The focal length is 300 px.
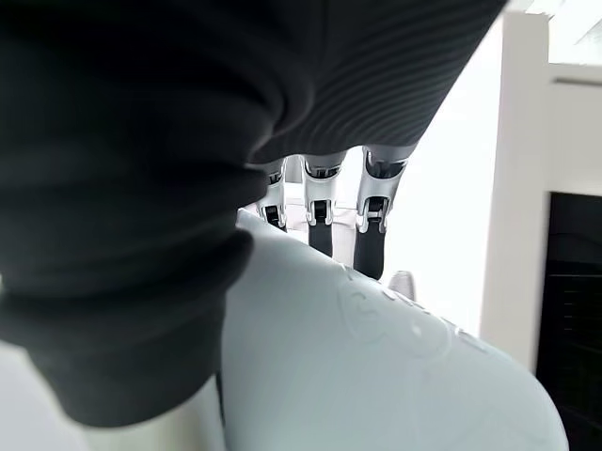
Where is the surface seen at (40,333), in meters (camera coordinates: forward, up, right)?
(0.051, -0.016, -0.042)

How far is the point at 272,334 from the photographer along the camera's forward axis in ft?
0.299

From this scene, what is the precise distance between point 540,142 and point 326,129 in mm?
267

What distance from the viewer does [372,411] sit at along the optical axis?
8.0 centimetres

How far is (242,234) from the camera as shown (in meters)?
0.071

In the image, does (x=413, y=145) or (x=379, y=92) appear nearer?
(x=379, y=92)

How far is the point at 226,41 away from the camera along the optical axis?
45 millimetres

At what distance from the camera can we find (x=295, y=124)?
0.078 m

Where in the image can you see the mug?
[375, 377]

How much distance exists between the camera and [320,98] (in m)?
0.073

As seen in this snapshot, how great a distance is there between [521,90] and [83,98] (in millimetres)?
322

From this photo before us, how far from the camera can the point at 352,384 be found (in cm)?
8.3

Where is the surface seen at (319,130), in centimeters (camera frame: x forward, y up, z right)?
(8.5, 3.2, 0.9)

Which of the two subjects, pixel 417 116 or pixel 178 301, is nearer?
pixel 178 301

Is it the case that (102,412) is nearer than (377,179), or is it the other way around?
(102,412)

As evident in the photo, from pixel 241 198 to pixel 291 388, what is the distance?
5.4 centimetres

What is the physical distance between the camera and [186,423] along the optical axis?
2.61 inches

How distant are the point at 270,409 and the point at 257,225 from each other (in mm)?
66
